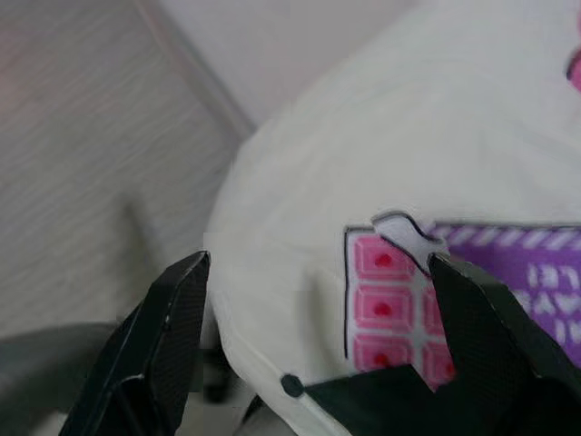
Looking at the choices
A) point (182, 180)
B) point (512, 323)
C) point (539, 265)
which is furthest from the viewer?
point (182, 180)

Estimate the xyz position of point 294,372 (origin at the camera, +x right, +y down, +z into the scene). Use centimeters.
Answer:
(0.2, 8.7, 19.9)

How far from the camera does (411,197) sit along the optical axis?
202 millimetres

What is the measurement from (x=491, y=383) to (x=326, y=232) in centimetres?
13.4

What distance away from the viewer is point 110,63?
993 millimetres

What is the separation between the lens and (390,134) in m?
0.218

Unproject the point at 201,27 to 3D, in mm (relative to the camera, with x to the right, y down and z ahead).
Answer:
(-68, -142, 281)

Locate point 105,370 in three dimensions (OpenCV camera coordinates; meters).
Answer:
(-0.034, 0.029, 0.067)

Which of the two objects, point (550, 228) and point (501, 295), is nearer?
point (501, 295)

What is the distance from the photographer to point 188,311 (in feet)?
0.290

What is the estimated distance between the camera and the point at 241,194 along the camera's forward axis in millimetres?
234

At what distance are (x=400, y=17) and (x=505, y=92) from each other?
8.3 cm

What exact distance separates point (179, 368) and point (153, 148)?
895 millimetres

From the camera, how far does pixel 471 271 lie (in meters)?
0.094

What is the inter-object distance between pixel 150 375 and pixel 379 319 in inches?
5.70

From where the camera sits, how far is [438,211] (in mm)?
196

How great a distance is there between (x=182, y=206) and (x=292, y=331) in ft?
2.307

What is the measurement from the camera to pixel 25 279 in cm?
89.5

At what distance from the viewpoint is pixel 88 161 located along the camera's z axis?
93.2cm

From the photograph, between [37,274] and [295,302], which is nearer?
[295,302]

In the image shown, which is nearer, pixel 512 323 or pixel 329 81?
pixel 512 323

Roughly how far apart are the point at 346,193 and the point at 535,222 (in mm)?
97

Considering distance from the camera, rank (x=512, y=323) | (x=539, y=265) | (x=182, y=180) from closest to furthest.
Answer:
(x=512, y=323)
(x=539, y=265)
(x=182, y=180)
